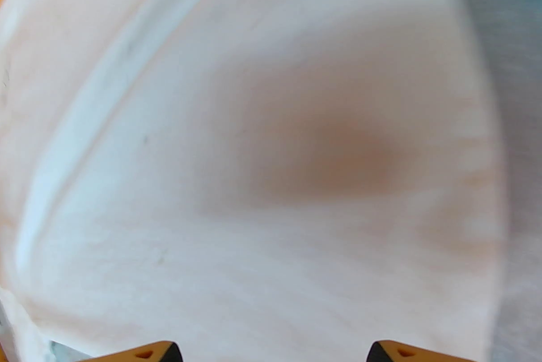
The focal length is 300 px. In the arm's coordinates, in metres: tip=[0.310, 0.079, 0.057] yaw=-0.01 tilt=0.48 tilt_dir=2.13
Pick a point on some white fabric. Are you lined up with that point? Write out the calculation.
White fabric: pixel (256, 169)
Spot straight below the gripper: (304, 288)
Error right in the picture ≈ -0.026 m
Error up in the picture ≈ 0.060 m
Picture right, in the arm's axes = (cos(yaw), sin(yaw)) = (cos(-0.01), sin(-0.01)) = (1.000, -0.010)
Picture up, in the arm's axes = (-sin(yaw), cos(yaw)) = (0.010, 1.000)
Move = error right * picture right + error up * picture up = -0.026 * (1.000, -0.010) + 0.060 * (0.010, 1.000) = (-0.025, 0.060) m
Goal = tip + move = (0.310, 0.079) + (-0.025, 0.060) = (0.285, 0.139) m
Distance to move = sqrt((-0.025)^2 + 0.060^2) = 0.065 m
Lined up (within 0.02 m)? 0.065 >= 0.02, so no
